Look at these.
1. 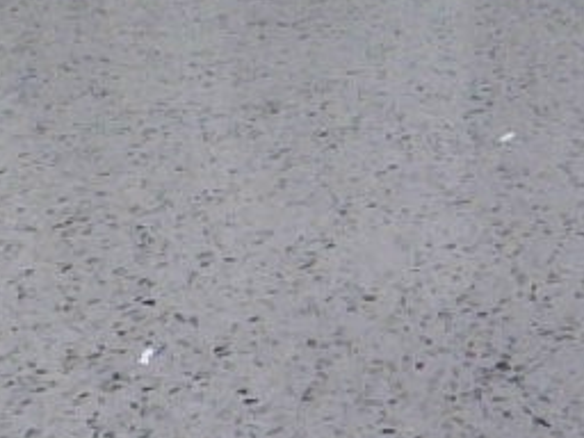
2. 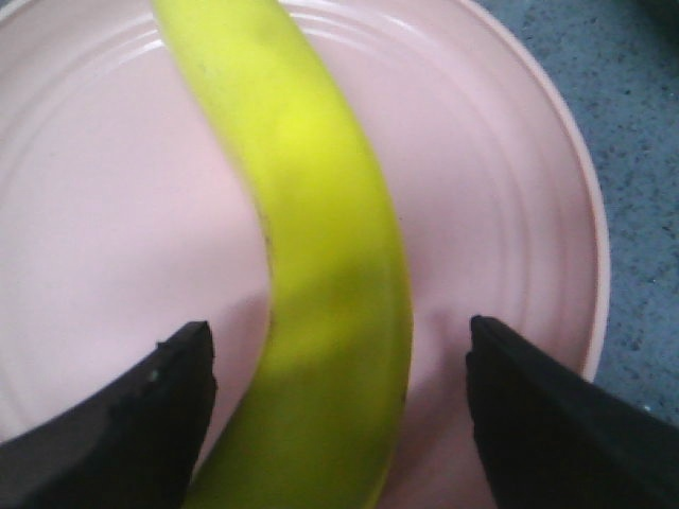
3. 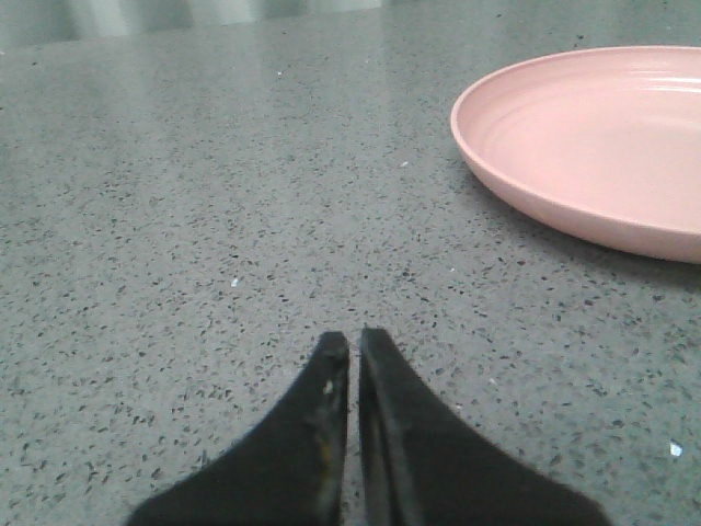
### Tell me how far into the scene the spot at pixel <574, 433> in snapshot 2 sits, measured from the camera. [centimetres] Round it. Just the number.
7

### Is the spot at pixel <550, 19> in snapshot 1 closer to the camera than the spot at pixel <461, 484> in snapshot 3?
nope

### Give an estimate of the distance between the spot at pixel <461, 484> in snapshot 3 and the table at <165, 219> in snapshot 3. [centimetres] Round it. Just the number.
23

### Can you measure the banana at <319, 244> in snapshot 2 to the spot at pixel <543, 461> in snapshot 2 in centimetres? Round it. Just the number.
7

